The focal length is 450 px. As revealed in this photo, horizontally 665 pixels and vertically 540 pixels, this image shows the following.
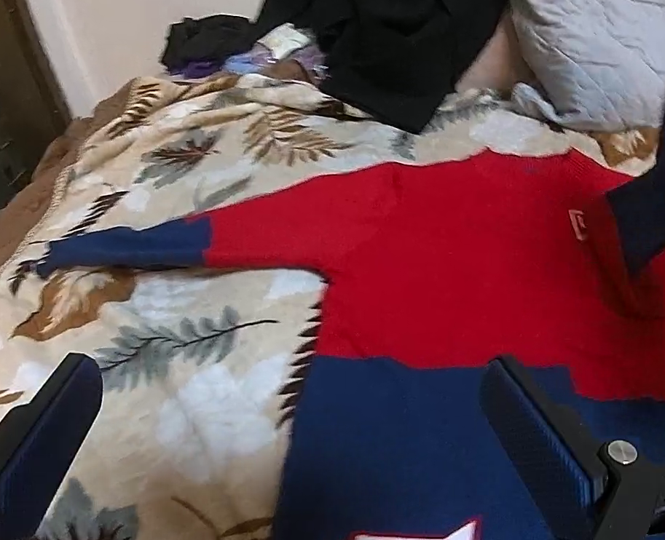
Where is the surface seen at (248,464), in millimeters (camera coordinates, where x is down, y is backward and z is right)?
(130, -274, -53)

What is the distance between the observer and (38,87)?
0.908 metres

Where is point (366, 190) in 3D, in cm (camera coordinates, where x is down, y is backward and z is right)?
(-8.1, -45.4, 3.5)

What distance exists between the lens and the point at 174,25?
2.872 ft

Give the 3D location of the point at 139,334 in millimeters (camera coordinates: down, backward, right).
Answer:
(57, -349, -160)

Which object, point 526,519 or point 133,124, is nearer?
point 526,519

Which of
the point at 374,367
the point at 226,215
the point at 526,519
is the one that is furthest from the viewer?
the point at 226,215

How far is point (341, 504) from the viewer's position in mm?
248

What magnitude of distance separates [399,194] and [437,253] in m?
0.090

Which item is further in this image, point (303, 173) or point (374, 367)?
point (303, 173)

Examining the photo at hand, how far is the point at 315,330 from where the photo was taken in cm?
35.5

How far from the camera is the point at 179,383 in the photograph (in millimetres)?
318

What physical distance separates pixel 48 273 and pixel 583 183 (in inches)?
23.60

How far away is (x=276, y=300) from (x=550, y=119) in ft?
1.414

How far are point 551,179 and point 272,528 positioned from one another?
42.6cm

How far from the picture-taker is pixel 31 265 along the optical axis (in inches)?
17.31

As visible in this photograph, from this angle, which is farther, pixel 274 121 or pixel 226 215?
pixel 274 121

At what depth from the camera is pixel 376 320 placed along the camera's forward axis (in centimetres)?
34.8

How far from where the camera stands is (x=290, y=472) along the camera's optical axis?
0.871 ft

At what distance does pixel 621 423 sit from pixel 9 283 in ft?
1.984

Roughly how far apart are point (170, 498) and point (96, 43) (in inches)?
45.85

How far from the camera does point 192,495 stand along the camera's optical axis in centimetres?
26.0

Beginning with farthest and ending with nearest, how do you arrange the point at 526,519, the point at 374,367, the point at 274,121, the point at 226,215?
the point at 274,121 → the point at 226,215 → the point at 374,367 → the point at 526,519
